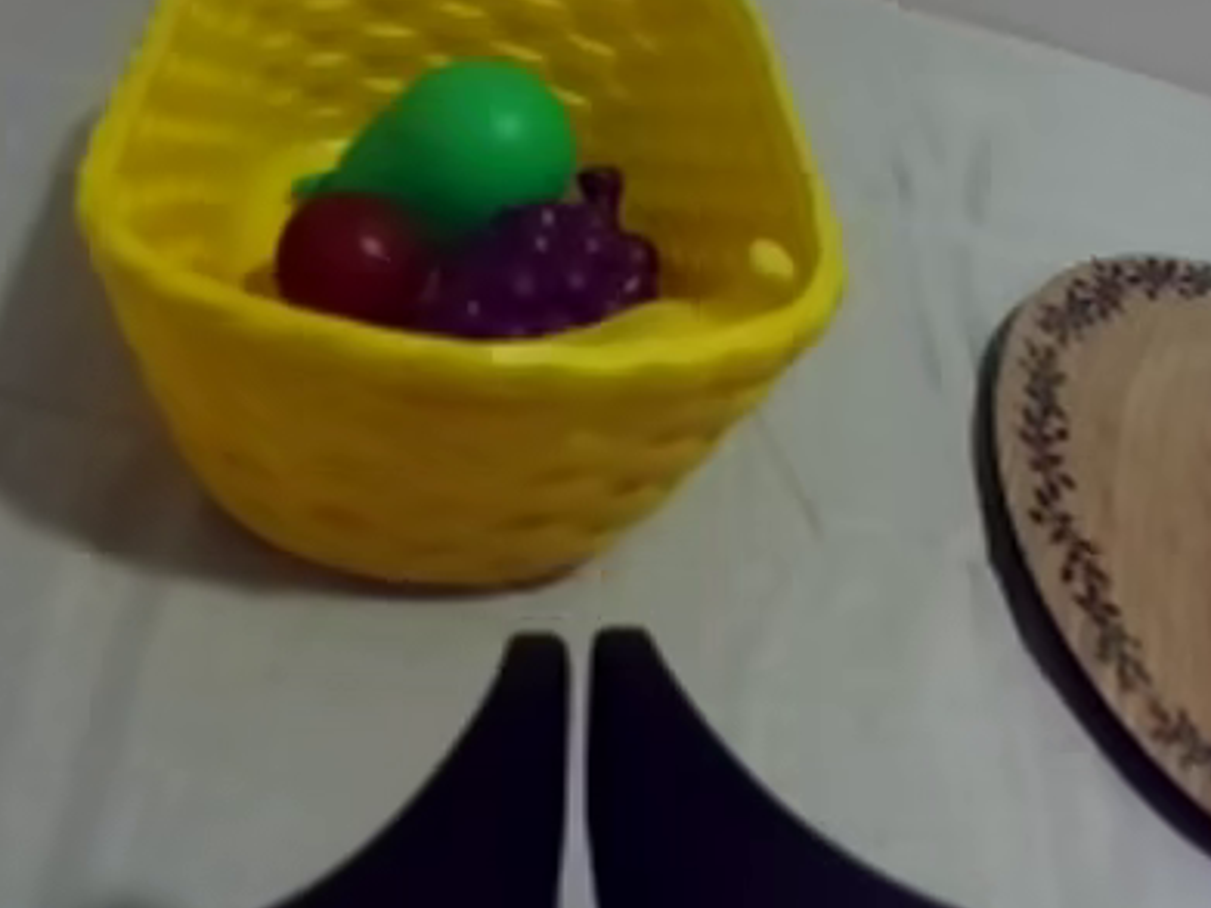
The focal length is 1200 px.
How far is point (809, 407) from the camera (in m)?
0.391
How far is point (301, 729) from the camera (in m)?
0.272
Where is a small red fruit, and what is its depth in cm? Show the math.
Pixel: (351, 255)
Opposite edges: (279, 237), (427, 272)
Apparent span = √((427 − 279)² + (272 − 237)²) = 152 px
Real span ≈ 4.5 cm
Depth = focal length × real span ÷ apparent span = 1200 × 4.5 ÷ 152 = 35.5 cm
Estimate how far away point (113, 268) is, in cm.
23.3
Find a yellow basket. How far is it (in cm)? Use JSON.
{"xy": [432, 457], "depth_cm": 25.2}
